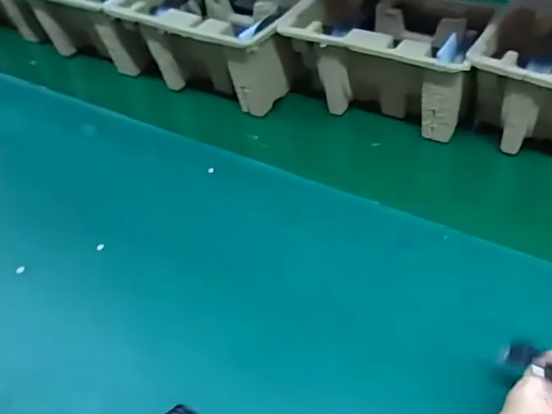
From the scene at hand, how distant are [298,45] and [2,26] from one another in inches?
24.68

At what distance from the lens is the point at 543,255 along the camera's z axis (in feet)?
1.72

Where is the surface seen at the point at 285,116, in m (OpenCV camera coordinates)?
(0.016, -0.115, 0.623)

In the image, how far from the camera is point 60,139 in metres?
0.65

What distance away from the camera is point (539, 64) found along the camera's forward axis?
1.492 feet

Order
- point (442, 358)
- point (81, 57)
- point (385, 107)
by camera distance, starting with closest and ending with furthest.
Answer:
1. point (442, 358)
2. point (385, 107)
3. point (81, 57)

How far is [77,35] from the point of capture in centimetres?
77.3

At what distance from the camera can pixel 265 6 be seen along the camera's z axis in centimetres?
61.0

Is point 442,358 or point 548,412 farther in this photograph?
point 442,358

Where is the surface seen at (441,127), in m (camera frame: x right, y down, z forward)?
(0.191, -0.090, 0.530)

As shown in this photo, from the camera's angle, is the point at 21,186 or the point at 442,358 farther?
the point at 21,186

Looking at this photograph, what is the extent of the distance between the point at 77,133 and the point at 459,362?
527 mm

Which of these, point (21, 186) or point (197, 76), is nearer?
point (21, 186)

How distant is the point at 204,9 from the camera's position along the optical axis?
0.68 meters

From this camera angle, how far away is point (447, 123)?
0.52 meters

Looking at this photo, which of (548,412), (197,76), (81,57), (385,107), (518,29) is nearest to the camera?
(548,412)

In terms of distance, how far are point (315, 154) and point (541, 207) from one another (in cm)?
27.9

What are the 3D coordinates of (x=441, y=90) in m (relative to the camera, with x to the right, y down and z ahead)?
(0.177, -0.124, 0.494)

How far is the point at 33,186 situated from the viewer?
1.932 ft

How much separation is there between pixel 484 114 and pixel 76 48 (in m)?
0.62

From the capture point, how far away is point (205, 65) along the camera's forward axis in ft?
2.10

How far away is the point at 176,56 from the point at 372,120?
26.9cm

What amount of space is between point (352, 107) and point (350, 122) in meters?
0.02
